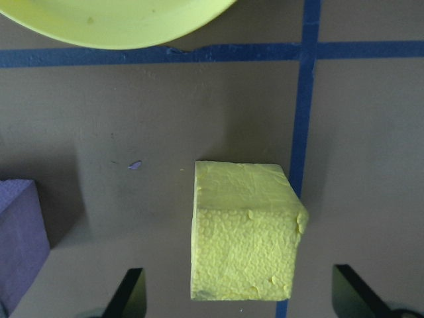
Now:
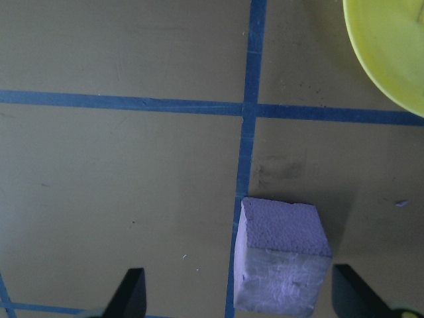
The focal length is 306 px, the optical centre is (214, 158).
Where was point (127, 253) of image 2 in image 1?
out of view
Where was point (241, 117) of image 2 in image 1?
out of view
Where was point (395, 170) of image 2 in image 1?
[108, 124]
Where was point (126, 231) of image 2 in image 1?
out of view
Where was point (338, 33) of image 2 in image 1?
out of view
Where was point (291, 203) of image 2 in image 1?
[4, 180]
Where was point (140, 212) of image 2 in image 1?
out of view
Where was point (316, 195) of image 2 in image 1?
[30, 166]
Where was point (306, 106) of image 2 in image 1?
out of view
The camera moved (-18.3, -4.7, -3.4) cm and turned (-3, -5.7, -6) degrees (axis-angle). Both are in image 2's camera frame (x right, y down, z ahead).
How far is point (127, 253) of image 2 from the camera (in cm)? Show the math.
Match in image 1: out of view, so can't triangulate
Depth by eye ~ 29.1 cm
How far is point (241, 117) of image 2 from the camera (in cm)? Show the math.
Match in image 1: out of view, so can't triangulate
Depth by eye ~ 22.3 cm
